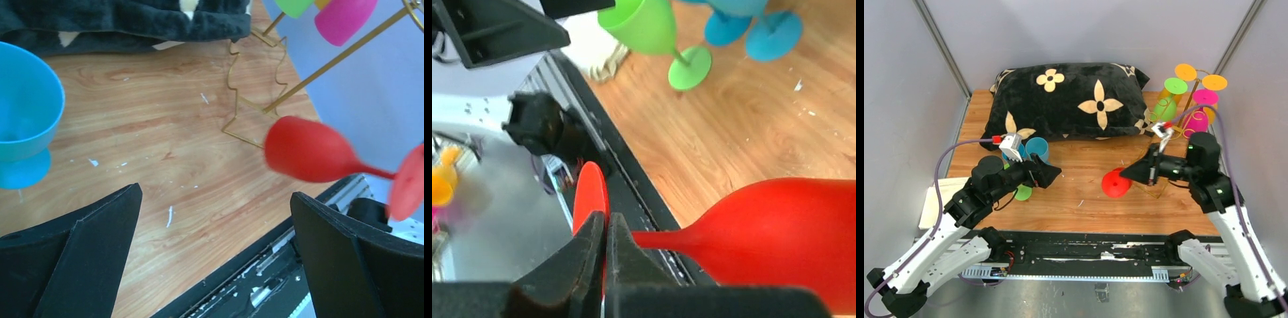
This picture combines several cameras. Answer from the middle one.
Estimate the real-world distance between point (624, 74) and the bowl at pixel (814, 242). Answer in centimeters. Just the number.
52.9
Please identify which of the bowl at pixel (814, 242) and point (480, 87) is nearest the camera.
bowl at pixel (814, 242)
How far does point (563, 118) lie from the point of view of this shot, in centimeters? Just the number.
59.7
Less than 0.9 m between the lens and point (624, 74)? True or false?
true
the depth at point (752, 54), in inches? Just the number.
20.3
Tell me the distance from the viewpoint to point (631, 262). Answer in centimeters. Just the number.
9.0
